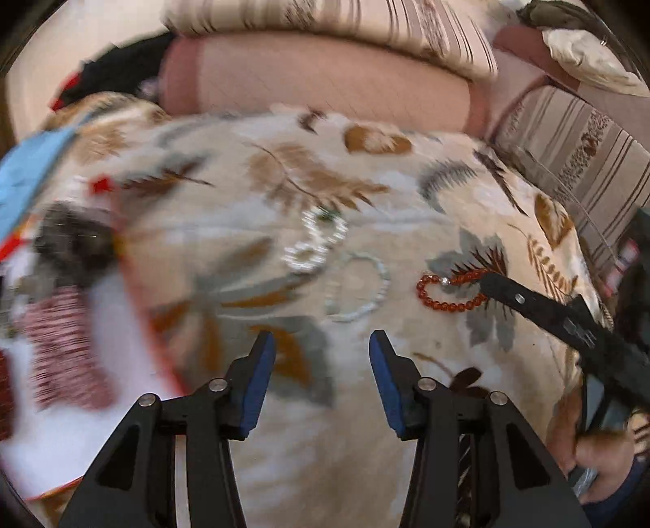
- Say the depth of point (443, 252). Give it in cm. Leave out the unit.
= 23.1
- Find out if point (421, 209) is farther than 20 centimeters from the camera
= yes
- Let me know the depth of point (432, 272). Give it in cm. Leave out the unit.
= 21.3
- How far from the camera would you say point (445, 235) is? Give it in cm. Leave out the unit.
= 24.7
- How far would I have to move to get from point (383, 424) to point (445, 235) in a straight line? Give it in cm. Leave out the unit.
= 20.1
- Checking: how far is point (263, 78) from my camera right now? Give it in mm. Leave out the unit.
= 360
